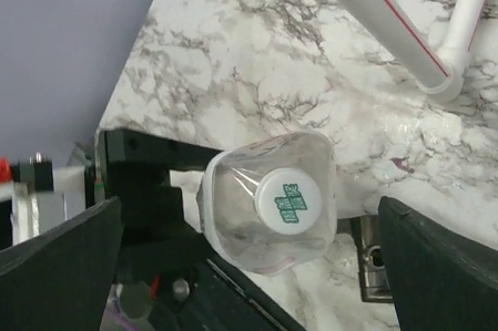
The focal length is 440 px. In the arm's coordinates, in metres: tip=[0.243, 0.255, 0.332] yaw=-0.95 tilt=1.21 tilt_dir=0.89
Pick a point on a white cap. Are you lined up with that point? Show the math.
White cap: at (290, 195)
Spot straight below the gripper: (458, 243)
Offset right in the picture: about -0.012 m
Offset up in the picture: about 0.011 m
Picture right, in the arm's axes = (cos(yaw), sin(yaw)) = (cos(-0.95), sin(-0.95)) = (0.582, -0.813)
Picture up, in the arm's axes = (-sin(yaw), cos(yaw)) = (0.813, 0.582)
Move = offset right * picture right + offset up * picture up = -0.012 * (0.582, -0.813) + 0.011 * (0.813, 0.582) = (0.002, 0.016) m
Goal = tip + move = (0.243, 0.255) + (0.002, 0.016) = (0.245, 0.271) m
Distance to move = sqrt(0.002^2 + 0.016^2) = 0.016 m
Lined up (within 0.02 m)? 0.016 < 0.02, so yes
